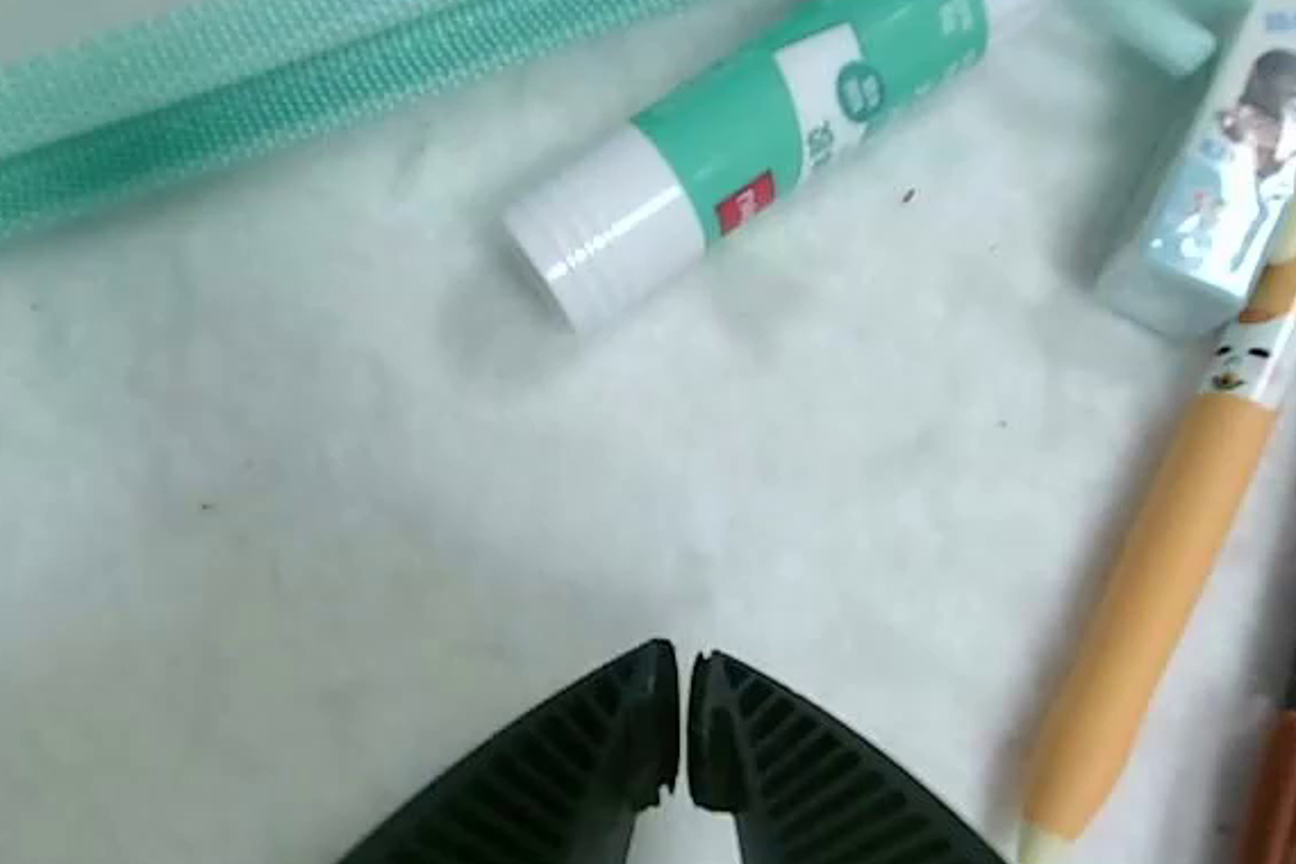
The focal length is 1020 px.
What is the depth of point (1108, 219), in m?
0.16
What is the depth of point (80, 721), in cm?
14.8
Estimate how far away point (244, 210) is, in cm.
15.4
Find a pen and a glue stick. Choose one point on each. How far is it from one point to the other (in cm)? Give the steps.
Pen: pixel (1213, 462), depth ≈ 15.3 cm
Glue stick: pixel (756, 130), depth ≈ 14.5 cm
Offset in the image plane ≈ 8.2 cm
Depth offset = 15.3 − 14.5 = 0.8 cm
Total distance = √(offset in the image plane² + depth offset²) = √(8.2² + 0.8²) = 8.2 cm
